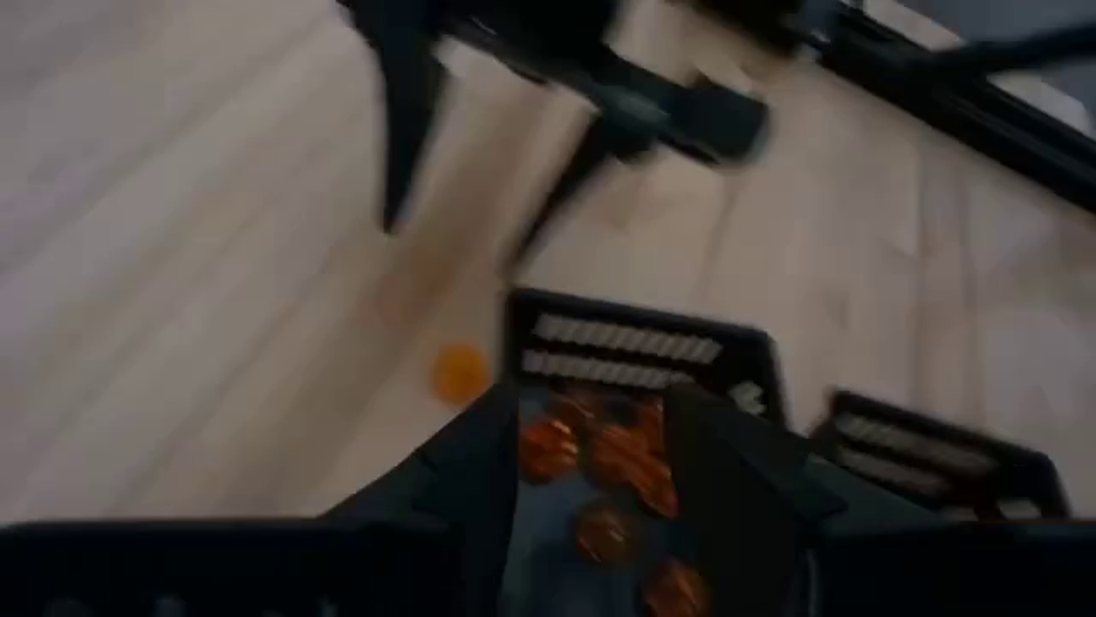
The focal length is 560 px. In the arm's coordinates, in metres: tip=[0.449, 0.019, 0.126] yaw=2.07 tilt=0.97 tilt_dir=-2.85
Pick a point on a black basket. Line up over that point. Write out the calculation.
Black basket: pixel (629, 350)
Going straight down, the gripper lands at: (485, 541)
Error right in the picture ≈ 0.049 m
Error up in the picture ≈ 0.070 m
Picture right, in the arm's axes = (cos(yaw), sin(yaw)) = (cos(2.07), sin(2.07)) = (-0.479, 0.878)
Picture up, in the arm's axes = (-sin(yaw), cos(yaw)) = (-0.878, -0.479)
Move = error right * picture right + error up * picture up = 0.049 * (-0.479, 0.878) + 0.070 * (-0.878, -0.479) = (-0.085, 0.009) m
Target = tip + move = (0.449, 0.019) + (-0.085, 0.009) = (0.364, 0.028) m
Length of the move = sqrt((-0.085)^2 + 0.009^2) = 0.085 m
Already lined up (within 0.02 m)? 0.085 >= 0.02, so no
